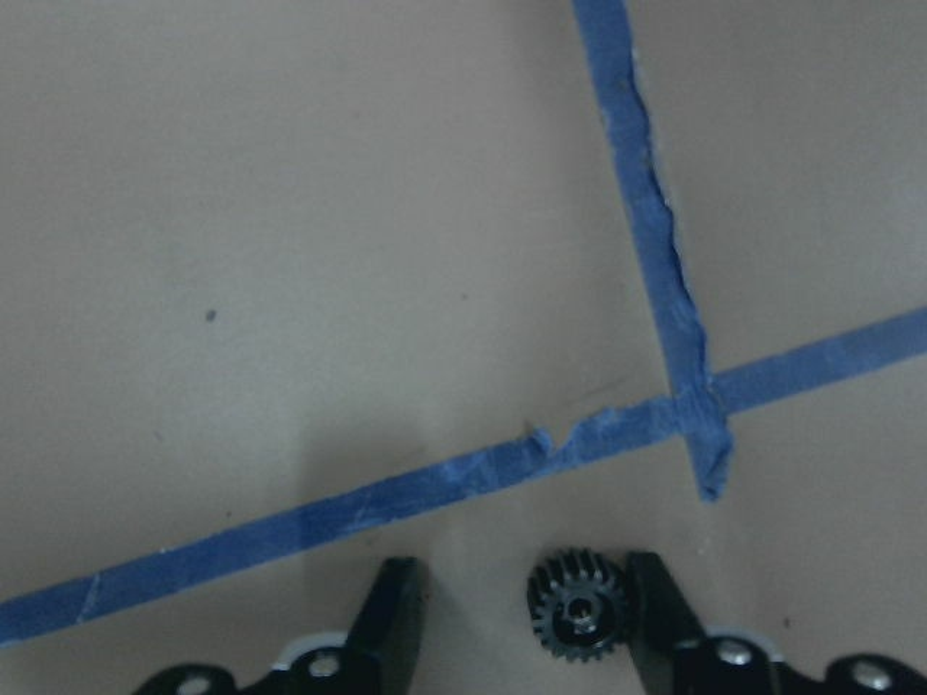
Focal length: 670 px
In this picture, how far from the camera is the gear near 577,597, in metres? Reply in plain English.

The distance from the camera to the gear near 577,597 is 0.145 m.

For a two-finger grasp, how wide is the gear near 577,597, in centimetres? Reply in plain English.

The width across the gear near 577,597 works out to 2.1 cm.

